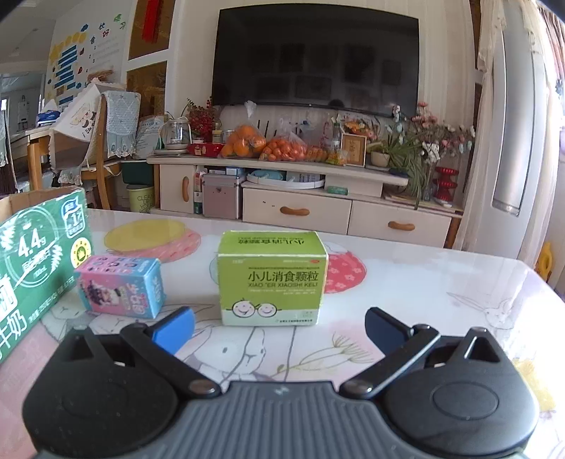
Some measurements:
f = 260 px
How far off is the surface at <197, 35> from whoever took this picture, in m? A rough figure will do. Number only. 1.19
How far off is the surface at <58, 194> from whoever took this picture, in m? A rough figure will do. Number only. 0.22
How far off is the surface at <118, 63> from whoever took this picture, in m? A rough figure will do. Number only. 1.32
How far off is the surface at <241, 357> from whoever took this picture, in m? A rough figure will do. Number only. 0.18
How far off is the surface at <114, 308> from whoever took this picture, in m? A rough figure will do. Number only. 0.20
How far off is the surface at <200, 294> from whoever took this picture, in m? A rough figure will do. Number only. 0.24
